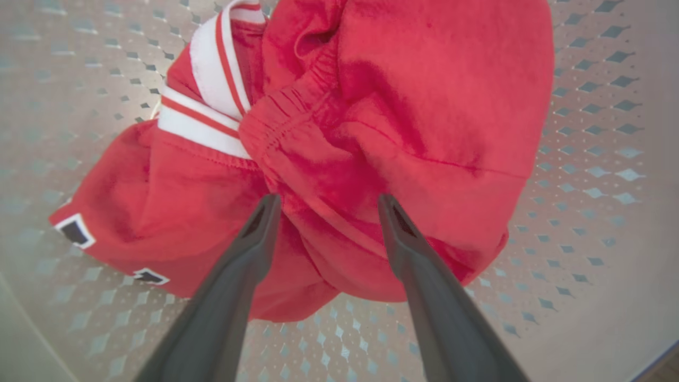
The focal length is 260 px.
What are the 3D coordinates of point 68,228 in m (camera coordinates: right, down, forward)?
(-0.104, 0.017, 0.094)

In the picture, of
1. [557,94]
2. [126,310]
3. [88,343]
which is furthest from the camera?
[557,94]

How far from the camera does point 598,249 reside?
134 millimetres

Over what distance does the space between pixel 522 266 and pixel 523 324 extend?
0.038 meters

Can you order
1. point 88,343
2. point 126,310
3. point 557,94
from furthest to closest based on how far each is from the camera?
point 557,94 > point 126,310 > point 88,343

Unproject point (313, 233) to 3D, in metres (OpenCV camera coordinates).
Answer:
(-0.013, 0.025, 0.127)

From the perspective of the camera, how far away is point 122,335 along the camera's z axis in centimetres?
11.4

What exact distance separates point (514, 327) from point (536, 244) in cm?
5.8

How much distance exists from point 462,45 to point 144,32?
0.505 feet

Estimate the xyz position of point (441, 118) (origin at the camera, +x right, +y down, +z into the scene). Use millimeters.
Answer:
(43, -28, 110)

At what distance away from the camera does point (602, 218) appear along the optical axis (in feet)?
0.459

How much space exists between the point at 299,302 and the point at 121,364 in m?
0.085

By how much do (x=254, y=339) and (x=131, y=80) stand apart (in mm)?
171

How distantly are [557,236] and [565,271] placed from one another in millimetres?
24

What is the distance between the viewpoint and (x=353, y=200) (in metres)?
0.123

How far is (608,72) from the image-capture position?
0.127m

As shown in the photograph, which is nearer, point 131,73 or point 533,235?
point 131,73

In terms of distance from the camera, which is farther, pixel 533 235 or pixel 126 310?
pixel 533 235

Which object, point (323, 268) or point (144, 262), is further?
point (323, 268)

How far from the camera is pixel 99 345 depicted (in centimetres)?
10.3

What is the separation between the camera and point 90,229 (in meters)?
0.097

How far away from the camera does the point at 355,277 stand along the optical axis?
0.127 meters

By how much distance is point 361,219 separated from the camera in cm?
12.3
